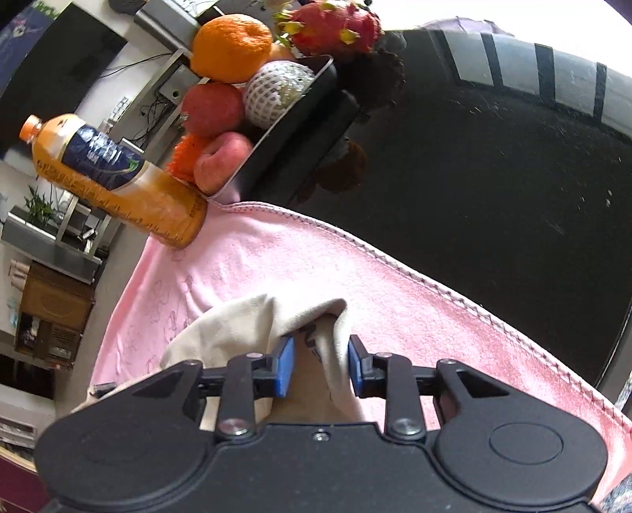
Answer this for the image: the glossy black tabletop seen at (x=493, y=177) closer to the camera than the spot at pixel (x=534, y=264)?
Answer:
no
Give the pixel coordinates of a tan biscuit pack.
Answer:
This photo doesn't show any tan biscuit pack.
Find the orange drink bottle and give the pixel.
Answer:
(x=115, y=177)
